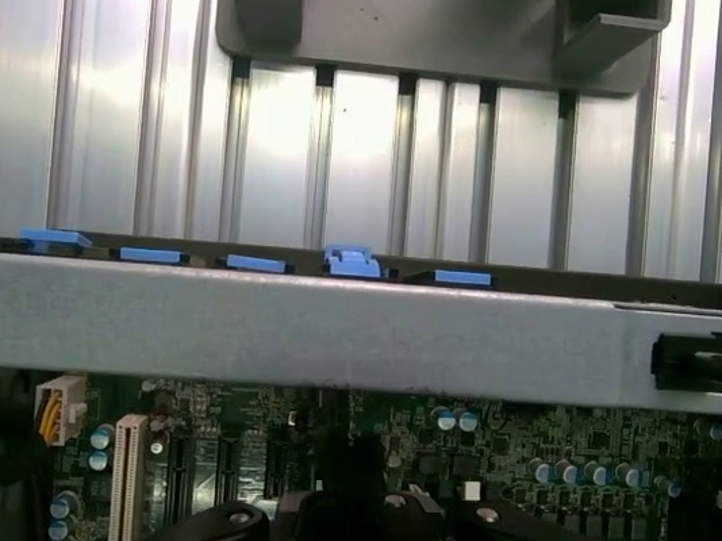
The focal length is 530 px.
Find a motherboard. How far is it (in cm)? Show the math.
Location: (154, 451)
Edges: (52, 477), (720, 464)
Size in pixels = sqrt((720 - 52)^2 + (477 - 464)^2) = 668 px
True size: about 29.4 cm
Depth = focal length * true size / size in pixels = 530 * 29.4 / 668 = 23.3 cm
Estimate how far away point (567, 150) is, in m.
0.257
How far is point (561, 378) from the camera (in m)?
0.083
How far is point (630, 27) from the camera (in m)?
0.213
